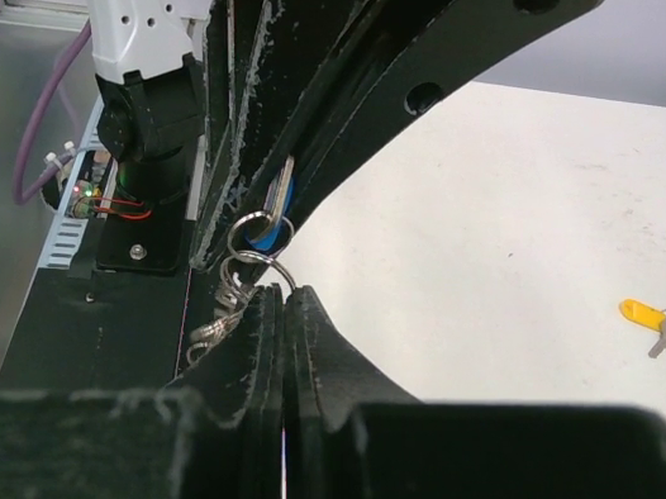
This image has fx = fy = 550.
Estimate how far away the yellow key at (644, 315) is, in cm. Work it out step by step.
Actual size ≈ 4.1 cm
Edge pixels: (621, 305), (662, 323)
Size in the image = sqrt((662 - 621)^2 + (323 - 305)^2) = 45 px
Distance from the camera = focal length * actual size / size in the image = 550 * 4.1 / 45 = 50.1 cm
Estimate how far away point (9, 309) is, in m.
0.439
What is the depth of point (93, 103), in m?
0.611
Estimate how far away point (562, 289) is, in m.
0.526
